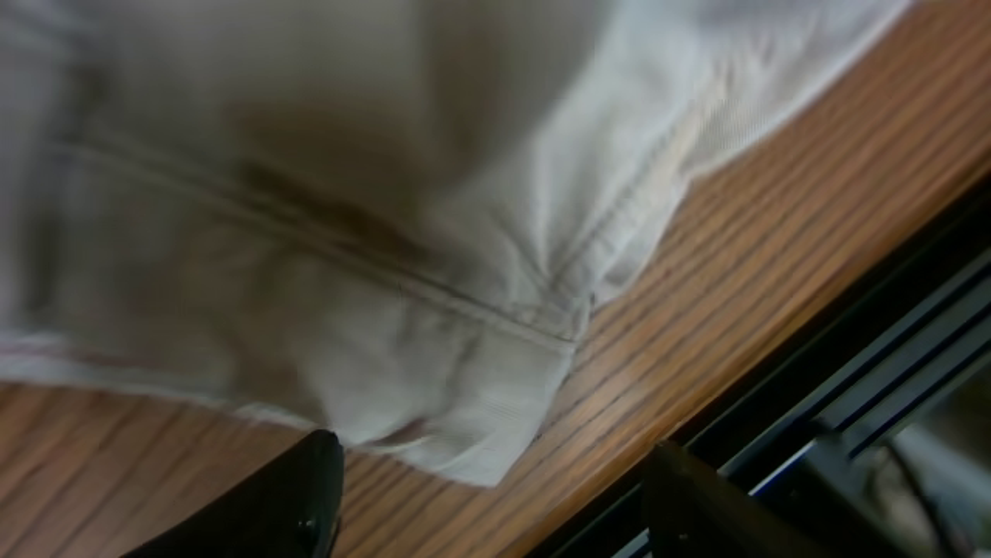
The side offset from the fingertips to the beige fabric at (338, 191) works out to 2.9 centimeters to the left.
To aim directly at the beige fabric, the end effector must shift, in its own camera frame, up.
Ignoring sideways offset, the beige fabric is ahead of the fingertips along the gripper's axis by 2.3 centimeters.
